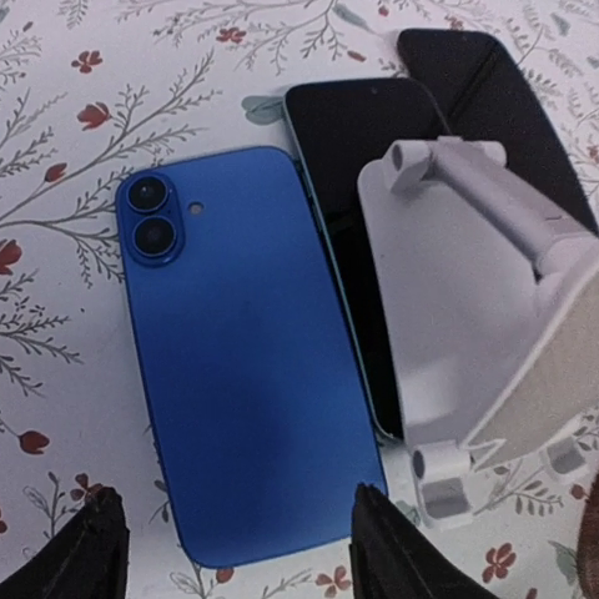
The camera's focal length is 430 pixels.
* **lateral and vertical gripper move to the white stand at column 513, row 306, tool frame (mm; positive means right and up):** [97, 28]
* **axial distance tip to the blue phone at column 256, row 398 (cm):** 4.5
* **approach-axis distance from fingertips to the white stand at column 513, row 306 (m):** 0.052
